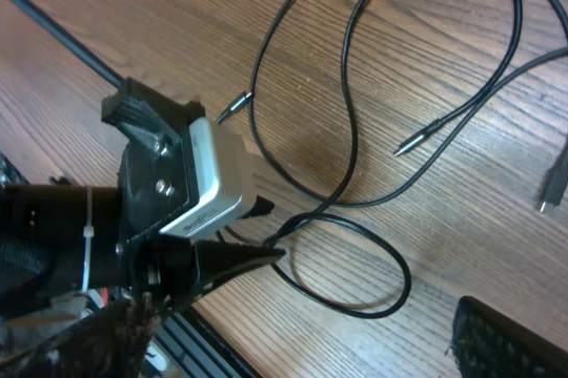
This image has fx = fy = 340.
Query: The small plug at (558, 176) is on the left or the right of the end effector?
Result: right
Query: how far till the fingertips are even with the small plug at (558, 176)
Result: 13.6 centimeters
